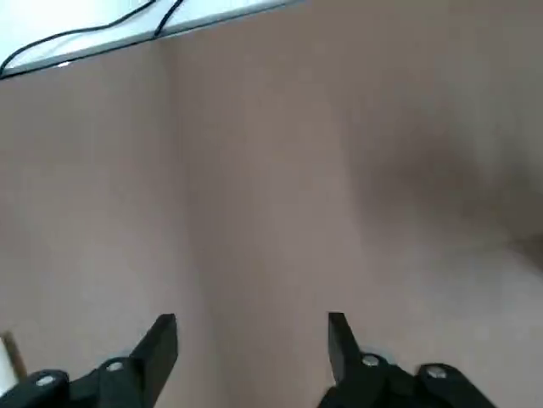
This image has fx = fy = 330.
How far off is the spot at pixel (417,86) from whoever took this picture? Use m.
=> Around 0.432m
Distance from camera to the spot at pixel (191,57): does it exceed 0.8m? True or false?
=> False
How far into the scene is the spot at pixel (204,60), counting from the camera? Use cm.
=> Around 44.9cm
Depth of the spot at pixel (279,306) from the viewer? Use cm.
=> Around 47.5cm
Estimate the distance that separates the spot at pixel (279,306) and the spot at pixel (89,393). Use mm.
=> Around 398mm
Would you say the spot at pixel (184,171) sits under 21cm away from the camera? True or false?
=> False
